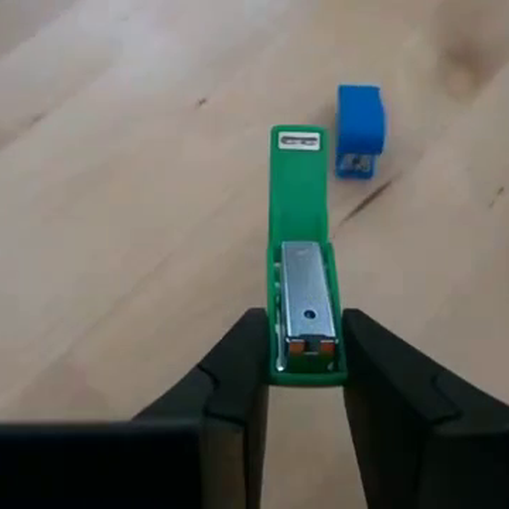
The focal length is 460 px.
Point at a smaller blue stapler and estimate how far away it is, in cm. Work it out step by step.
Position in the image: (359, 113)
Endpoints: (359, 178), (362, 85)
Apparent span = sqrt((362 - 359)**2 + (178 - 85)**2) = 93 px
Real span ~ 3.7 cm
Distance from the camera = focal length * real span / apparent span = 460 * 3.7 / 93 = 18.3 cm
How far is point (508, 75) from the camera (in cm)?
20.9
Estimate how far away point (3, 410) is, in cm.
16.0
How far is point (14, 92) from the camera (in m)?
0.216
